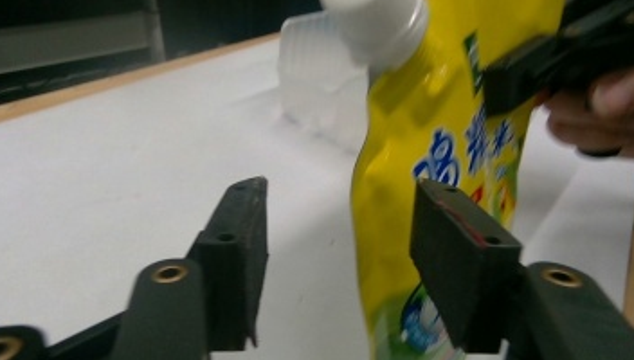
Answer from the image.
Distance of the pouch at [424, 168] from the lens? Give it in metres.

0.140 metres.

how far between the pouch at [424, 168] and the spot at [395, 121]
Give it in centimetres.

2.1 centimetres.

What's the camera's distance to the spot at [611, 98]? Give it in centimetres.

18.8 centimetres.

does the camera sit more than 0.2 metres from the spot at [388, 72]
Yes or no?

No.

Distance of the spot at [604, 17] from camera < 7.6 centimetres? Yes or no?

No.

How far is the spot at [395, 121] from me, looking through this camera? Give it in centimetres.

13.1 centimetres.

